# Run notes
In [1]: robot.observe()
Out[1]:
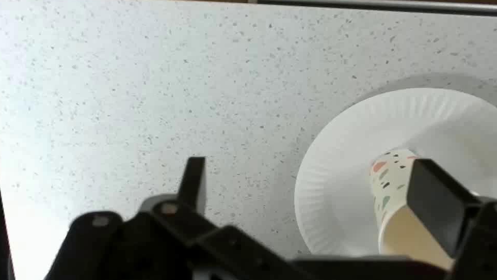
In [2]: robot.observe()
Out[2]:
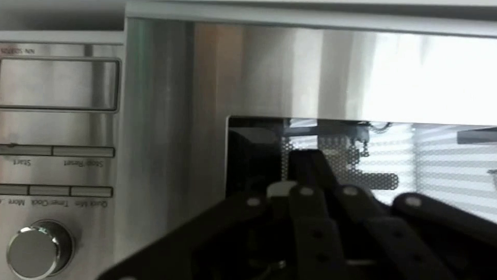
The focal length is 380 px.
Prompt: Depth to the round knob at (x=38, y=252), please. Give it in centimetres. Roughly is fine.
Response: 19

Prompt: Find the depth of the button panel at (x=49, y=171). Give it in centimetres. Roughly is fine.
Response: 20

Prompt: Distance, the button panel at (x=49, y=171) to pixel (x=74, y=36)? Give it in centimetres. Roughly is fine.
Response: 8

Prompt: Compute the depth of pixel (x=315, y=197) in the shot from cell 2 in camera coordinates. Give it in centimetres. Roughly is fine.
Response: 12

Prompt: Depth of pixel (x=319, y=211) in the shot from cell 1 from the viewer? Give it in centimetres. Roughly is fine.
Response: 39

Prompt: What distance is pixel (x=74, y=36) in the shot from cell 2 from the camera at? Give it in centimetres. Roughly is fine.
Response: 21

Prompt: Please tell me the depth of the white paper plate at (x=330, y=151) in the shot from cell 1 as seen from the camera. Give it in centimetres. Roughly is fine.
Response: 37

